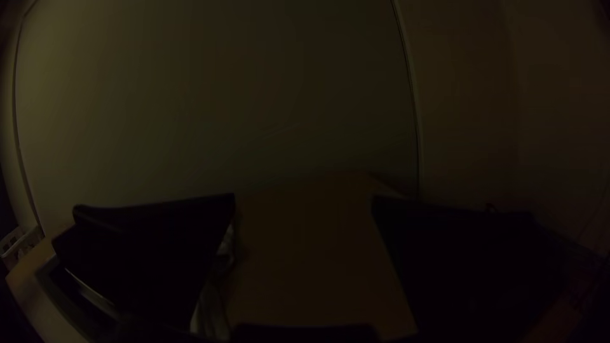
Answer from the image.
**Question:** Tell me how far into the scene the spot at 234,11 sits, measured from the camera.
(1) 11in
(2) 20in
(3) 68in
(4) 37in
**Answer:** 2

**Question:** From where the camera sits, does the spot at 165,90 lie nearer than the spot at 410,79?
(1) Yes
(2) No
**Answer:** 1

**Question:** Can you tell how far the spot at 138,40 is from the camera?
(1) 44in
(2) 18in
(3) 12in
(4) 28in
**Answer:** 2

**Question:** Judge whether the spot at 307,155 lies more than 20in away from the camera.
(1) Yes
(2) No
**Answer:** 1

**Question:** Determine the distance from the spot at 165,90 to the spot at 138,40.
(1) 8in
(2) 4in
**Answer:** 1

